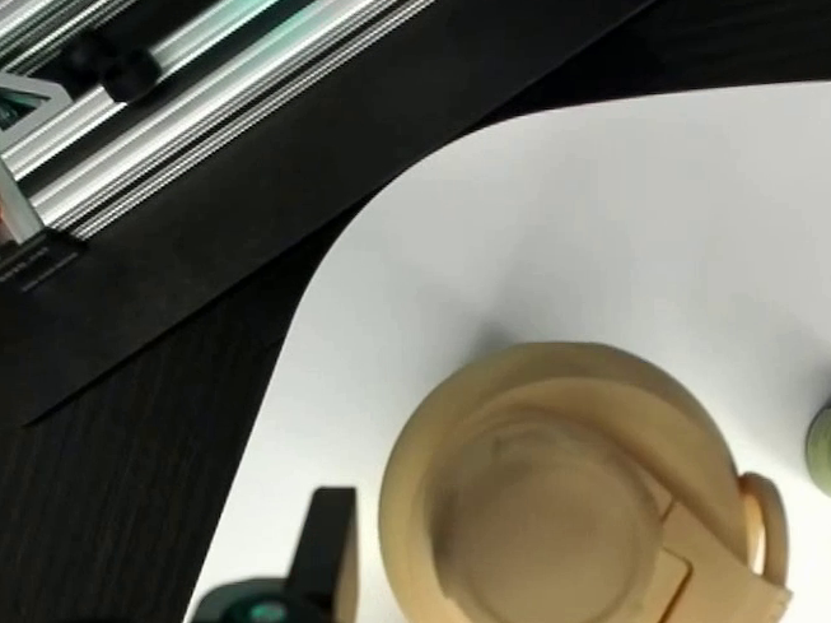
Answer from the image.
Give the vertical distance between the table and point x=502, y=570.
26.3 cm

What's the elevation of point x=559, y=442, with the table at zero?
26.1 cm

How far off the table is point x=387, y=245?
0.0 cm

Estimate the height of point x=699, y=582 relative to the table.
24.3 cm

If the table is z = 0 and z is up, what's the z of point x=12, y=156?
3.7 cm

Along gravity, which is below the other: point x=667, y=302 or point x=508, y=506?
Point x=667, y=302

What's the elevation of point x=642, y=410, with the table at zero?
23.5 cm

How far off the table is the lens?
42.4 cm

